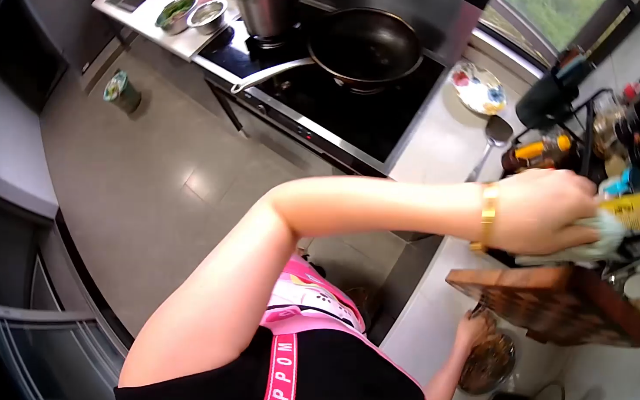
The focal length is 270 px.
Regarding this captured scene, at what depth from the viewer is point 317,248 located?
4.343 feet

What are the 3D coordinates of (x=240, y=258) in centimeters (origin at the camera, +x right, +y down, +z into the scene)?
(-6.6, 4.8, 20.9)

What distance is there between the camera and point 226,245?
231 mm

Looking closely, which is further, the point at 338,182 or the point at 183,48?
the point at 183,48

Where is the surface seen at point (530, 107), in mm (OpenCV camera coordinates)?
(645, -283, 602)

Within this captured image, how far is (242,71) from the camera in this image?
75.9 centimetres

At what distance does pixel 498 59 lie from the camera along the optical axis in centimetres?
69.3

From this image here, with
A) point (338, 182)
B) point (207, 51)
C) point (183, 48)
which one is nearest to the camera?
point (338, 182)

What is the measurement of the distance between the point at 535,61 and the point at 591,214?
2.781ft

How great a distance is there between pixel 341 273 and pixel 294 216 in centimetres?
110.5

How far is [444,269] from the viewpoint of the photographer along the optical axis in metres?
0.607

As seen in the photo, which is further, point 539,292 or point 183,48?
point 183,48

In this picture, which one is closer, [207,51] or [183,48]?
[183,48]

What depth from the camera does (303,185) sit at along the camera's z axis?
0.893 ft

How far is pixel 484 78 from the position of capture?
707mm

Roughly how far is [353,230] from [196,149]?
162.3 cm

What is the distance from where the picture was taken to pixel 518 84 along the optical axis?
2.427 ft

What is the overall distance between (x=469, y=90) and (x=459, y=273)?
0.586 m

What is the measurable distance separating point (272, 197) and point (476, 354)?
25.27 inches

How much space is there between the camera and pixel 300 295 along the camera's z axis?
47.5 cm

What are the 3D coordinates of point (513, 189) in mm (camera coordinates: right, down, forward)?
(144, -5, 162)

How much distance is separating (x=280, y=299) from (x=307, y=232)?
0.233 m

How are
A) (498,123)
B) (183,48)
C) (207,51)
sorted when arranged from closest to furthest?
(498,123) → (183,48) → (207,51)
